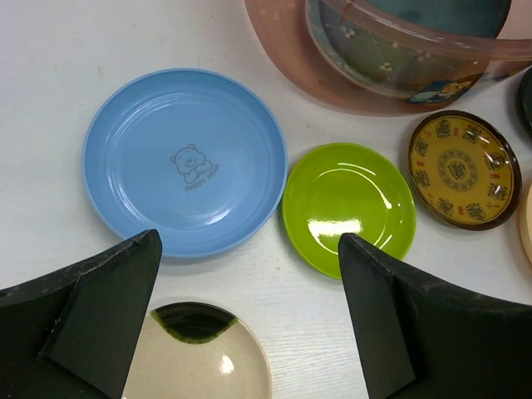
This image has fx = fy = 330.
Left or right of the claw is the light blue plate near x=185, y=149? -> left
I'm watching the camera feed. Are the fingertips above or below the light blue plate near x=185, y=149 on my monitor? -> below
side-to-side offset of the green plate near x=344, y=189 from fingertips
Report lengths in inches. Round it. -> right 4
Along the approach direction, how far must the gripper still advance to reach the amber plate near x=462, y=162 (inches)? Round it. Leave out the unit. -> 8
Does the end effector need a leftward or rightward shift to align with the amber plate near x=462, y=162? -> right
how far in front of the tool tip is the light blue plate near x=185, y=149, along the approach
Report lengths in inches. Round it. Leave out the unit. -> 7
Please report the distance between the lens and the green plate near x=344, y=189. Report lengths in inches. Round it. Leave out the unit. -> 14
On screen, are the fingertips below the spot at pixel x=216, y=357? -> no
